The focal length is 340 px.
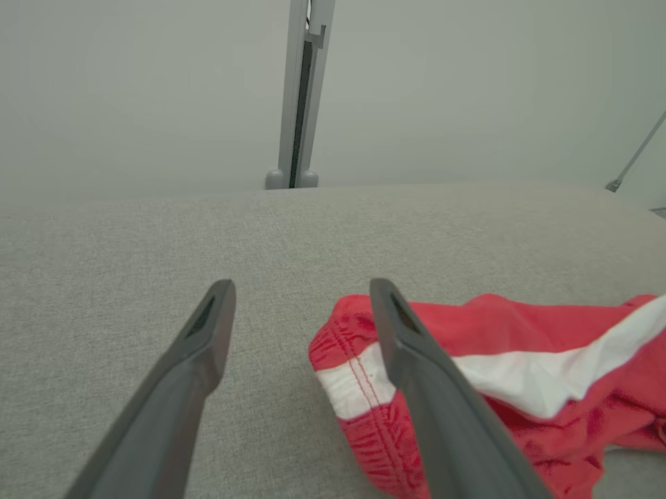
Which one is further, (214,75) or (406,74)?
(406,74)

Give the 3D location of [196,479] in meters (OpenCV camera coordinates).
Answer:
(-0.064, 0.109, 0.149)

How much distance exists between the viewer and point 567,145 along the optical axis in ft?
3.061

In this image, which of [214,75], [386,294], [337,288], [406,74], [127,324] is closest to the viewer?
[386,294]

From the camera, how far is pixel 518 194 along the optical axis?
1.636ft

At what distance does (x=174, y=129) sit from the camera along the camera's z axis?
59.8 cm

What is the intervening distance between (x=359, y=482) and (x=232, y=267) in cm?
17.4

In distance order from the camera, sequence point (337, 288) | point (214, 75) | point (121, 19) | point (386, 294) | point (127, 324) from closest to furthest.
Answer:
point (386, 294) < point (127, 324) < point (337, 288) < point (121, 19) < point (214, 75)

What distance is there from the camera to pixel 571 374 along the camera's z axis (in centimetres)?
18.0

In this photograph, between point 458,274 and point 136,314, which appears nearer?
point 136,314

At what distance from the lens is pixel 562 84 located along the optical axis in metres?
0.807

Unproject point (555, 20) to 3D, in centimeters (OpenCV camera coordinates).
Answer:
(45.0, -46.5, 70.5)

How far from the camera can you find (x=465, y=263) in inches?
12.80

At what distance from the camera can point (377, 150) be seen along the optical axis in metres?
0.769

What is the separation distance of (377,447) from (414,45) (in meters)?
0.711

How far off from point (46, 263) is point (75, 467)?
168 mm

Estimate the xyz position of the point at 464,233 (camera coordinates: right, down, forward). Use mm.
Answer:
(141, -17, 373)

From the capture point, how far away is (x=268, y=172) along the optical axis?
0.717 meters

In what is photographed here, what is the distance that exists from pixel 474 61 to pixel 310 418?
768 mm

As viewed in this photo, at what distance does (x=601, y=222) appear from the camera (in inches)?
18.34

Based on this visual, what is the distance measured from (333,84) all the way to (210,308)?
0.650 meters

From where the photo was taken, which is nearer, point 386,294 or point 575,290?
point 386,294

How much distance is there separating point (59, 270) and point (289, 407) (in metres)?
0.203
